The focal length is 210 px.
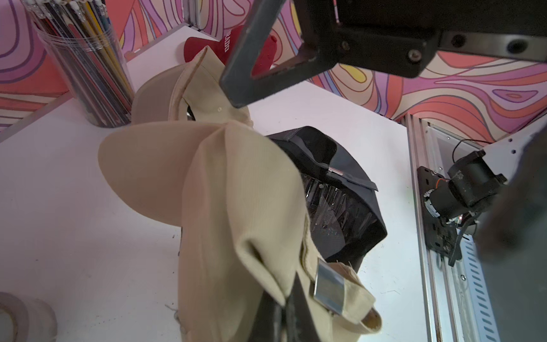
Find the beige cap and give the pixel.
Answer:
[238,205]

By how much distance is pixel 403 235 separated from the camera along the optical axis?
0.409 meters

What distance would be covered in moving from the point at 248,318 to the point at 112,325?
264 mm

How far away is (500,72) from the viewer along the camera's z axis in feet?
1.621

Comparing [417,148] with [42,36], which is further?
[417,148]

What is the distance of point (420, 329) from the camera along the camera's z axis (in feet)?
1.076

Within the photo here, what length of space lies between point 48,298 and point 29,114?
30.7 cm

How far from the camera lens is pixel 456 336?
333mm

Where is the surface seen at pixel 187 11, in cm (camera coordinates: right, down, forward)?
(-26.2, -45.5, 63.9)

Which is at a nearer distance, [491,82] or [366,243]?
[366,243]

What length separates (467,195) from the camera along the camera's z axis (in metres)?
0.364

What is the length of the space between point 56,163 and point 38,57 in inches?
7.08

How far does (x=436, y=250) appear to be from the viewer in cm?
39.8

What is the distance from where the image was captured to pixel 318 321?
9.7 cm

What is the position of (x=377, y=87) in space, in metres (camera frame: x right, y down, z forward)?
(0.312, -0.236, 0.621)

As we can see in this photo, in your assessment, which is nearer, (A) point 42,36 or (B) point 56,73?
(A) point 42,36

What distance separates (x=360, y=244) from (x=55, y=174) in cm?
44.2

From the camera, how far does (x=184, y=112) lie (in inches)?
14.24
